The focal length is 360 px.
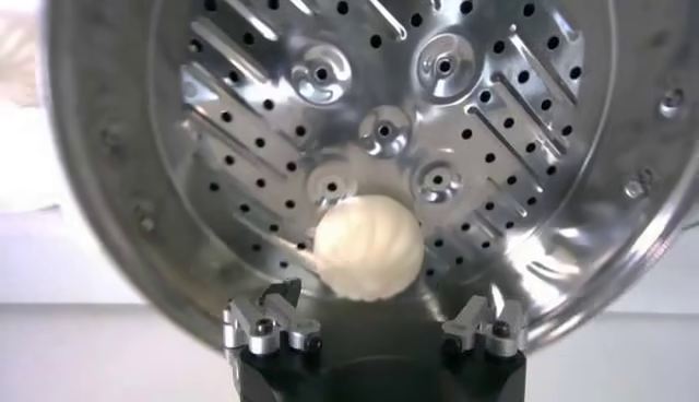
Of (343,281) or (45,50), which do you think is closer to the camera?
(45,50)

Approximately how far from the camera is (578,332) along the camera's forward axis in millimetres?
490

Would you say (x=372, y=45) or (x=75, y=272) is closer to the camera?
(x=372, y=45)

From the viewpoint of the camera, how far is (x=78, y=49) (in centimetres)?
14.2

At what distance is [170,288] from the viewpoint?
19.8 centimetres

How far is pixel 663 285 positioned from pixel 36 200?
81.0cm

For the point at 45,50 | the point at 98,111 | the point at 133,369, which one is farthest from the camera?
the point at 133,369

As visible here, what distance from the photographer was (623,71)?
205 millimetres

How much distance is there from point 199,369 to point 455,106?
392mm

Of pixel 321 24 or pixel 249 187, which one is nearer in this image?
pixel 321 24

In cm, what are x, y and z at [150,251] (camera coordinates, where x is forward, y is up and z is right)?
(19.6, -2.7, -11.2)

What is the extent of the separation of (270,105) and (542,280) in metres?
0.210

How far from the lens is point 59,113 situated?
144 mm

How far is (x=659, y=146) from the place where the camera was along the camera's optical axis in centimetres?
19.0

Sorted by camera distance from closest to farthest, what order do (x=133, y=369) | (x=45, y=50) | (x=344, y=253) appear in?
1. (x=45, y=50)
2. (x=344, y=253)
3. (x=133, y=369)

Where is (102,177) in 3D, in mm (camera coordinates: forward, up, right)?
(170, 12, -121)

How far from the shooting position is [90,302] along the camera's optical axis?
0.466m

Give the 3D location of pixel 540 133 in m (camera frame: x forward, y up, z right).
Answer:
(0.231, 0.045, 0.121)

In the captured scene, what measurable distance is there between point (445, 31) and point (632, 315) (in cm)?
55.5

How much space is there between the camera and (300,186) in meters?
0.243

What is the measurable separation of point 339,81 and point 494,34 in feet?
0.301

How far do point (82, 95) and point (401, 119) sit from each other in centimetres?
16.2

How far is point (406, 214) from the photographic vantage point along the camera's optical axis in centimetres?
23.4
